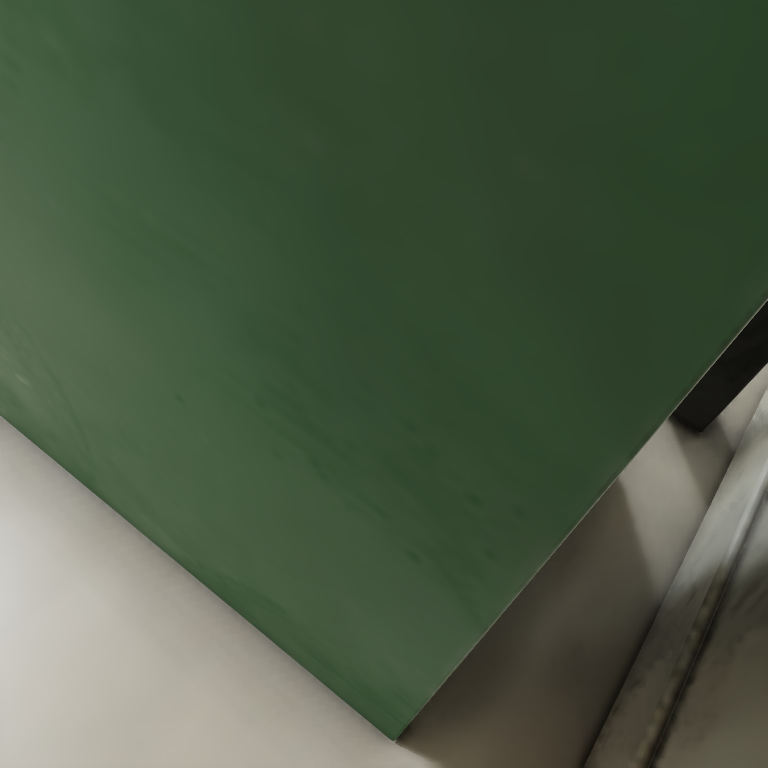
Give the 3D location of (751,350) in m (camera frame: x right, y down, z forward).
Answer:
(0.248, -0.023, 0.495)

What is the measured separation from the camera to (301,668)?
0.419m

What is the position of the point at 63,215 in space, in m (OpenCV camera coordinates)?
(-0.107, -0.057, 0.246)

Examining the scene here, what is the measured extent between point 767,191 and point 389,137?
0.068 m

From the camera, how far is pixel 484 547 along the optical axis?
8.49 inches

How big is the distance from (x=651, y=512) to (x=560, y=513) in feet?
1.210

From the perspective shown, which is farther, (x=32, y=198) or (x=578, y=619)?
(x=578, y=619)

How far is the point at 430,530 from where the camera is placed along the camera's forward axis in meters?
0.229

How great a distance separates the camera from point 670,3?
9.9cm

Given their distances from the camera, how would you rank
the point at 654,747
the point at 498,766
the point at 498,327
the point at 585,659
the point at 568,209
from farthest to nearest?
1. the point at 585,659
2. the point at 498,766
3. the point at 654,747
4. the point at 498,327
5. the point at 568,209

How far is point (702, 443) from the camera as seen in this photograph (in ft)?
1.842

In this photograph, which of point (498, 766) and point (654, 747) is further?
point (498, 766)

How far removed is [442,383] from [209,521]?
0.213 metres

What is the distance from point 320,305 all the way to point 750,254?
106 millimetres

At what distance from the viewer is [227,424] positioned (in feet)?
0.891

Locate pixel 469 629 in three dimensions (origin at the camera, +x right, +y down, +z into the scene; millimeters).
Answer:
(30, 86, 256)

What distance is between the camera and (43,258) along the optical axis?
0.914 feet

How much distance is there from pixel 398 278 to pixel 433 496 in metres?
0.076

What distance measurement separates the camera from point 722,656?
34.6 cm

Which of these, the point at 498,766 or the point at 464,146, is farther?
the point at 498,766

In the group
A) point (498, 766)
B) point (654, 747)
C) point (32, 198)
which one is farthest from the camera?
point (498, 766)

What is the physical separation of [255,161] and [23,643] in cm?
34.8

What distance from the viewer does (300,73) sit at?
5.72 inches
